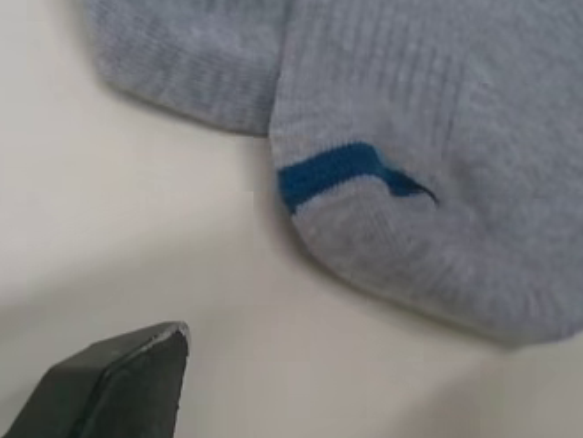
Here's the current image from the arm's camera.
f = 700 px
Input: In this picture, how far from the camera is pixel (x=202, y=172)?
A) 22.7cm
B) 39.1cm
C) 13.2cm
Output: C
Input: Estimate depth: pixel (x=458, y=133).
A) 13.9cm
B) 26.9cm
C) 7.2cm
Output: A
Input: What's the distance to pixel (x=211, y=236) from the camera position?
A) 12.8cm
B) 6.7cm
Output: A
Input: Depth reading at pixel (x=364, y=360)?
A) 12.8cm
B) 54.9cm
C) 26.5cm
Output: A
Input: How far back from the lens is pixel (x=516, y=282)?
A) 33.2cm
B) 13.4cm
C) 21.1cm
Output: B
